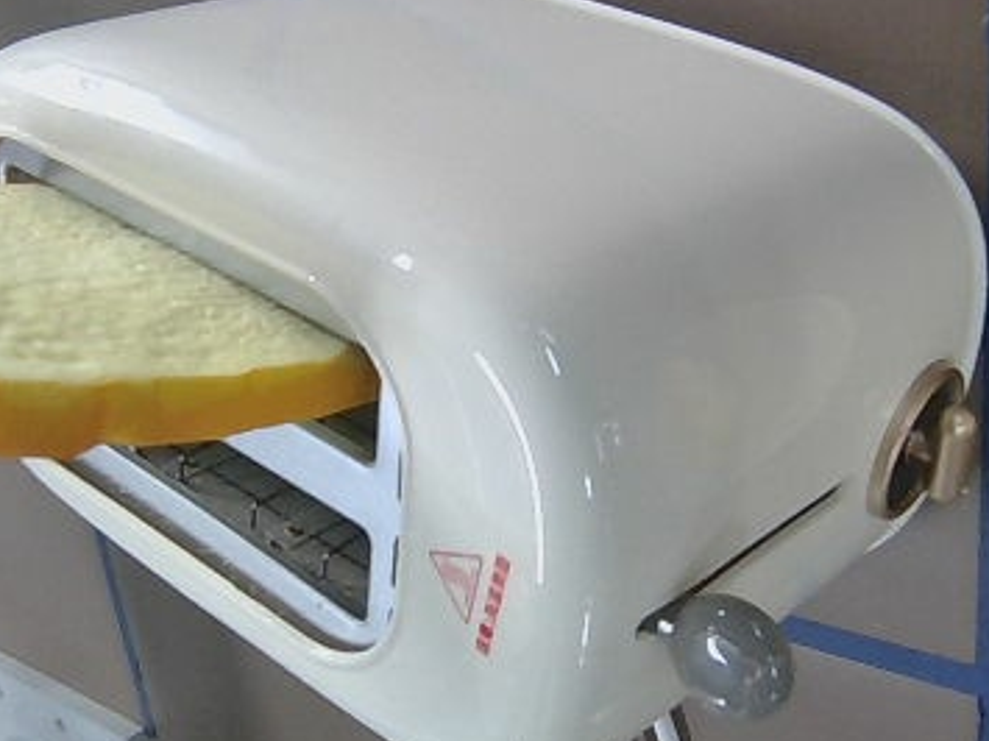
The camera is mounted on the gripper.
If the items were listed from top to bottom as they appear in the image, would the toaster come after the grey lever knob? No
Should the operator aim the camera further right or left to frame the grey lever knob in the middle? Right
